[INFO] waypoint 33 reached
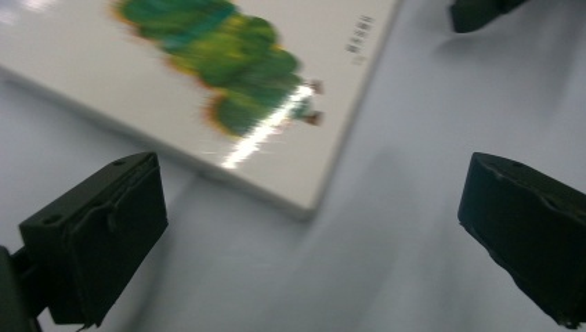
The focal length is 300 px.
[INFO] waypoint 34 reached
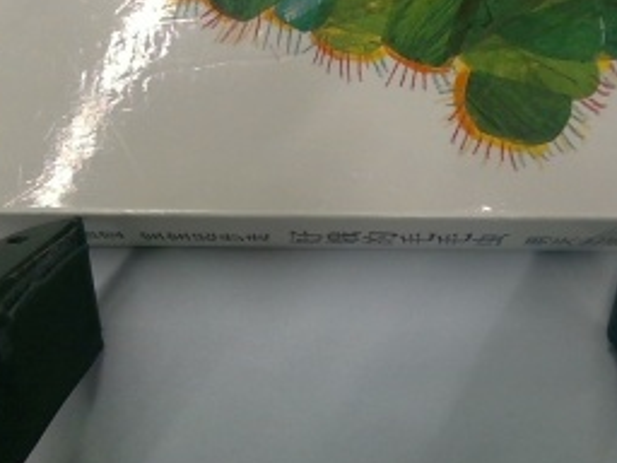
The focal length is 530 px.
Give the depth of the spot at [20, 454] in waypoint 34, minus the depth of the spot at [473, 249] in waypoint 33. -49 mm
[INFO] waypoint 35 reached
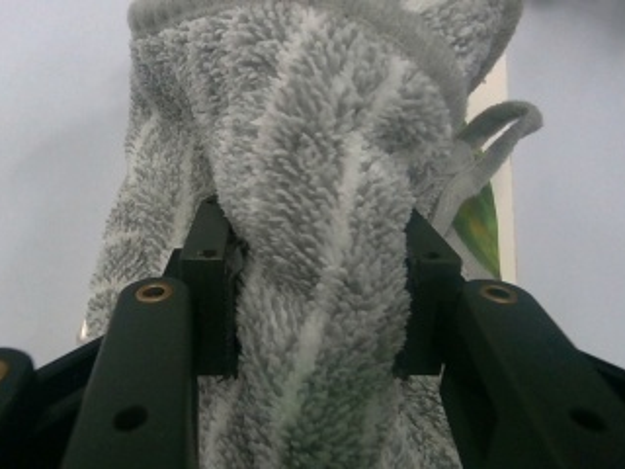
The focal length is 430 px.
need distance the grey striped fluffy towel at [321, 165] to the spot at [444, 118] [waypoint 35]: Around 30 mm
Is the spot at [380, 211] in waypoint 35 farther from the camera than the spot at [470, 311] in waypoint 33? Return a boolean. False
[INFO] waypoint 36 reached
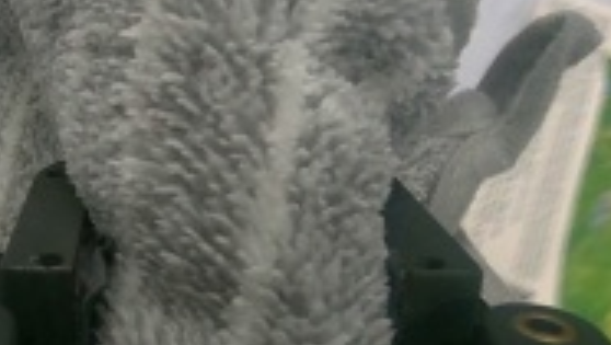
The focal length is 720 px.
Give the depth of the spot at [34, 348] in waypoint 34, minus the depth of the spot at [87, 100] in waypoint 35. -86 mm
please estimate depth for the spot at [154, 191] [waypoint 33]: Around 79 mm
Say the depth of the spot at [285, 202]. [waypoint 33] Around 109 mm
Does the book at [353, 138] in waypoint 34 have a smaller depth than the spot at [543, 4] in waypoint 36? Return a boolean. True
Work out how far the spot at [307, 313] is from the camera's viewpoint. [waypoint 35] Around 78 mm
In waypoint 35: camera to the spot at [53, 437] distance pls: Around 58 mm
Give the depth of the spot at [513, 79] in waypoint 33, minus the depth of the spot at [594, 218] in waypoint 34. 74 mm
